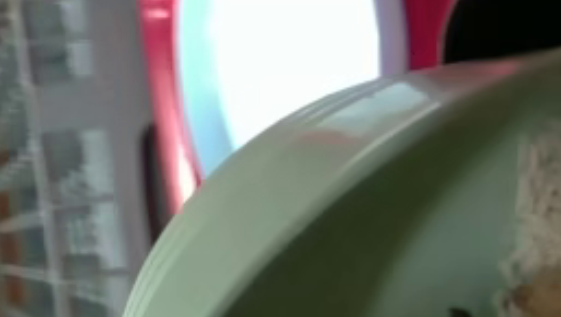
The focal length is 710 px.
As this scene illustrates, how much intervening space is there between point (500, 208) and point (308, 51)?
21.2 cm

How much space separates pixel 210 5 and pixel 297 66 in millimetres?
83

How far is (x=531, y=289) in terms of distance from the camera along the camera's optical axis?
0.128 m

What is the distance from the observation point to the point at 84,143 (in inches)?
18.71

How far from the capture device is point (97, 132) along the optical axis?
18.81 inches

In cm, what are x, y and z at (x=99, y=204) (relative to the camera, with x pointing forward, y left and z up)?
(47.5, 12.4, -3.1)

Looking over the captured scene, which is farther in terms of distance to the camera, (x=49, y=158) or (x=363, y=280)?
(x=49, y=158)

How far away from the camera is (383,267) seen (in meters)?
0.122

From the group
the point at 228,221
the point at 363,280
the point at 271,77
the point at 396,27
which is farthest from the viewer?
the point at 271,77

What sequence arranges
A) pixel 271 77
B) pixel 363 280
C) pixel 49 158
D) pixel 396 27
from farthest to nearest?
pixel 49 158, pixel 271 77, pixel 396 27, pixel 363 280

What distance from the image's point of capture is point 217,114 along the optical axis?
410mm

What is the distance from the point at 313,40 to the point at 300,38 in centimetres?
1.1

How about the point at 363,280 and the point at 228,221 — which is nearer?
the point at 228,221

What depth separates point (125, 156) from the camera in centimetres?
48.3

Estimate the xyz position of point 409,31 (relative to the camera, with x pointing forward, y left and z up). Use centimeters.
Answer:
(27.2, -4.4, 4.5)

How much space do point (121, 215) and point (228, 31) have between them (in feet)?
0.524

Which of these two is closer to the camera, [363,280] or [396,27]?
[363,280]

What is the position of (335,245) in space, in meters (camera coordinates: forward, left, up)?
(0.114, -0.008, -0.014)

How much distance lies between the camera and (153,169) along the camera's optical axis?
0.490 metres

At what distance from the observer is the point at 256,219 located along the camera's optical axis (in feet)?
0.250

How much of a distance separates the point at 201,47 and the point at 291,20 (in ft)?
0.281

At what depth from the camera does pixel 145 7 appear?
1.564 ft

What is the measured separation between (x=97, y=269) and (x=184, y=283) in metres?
0.411
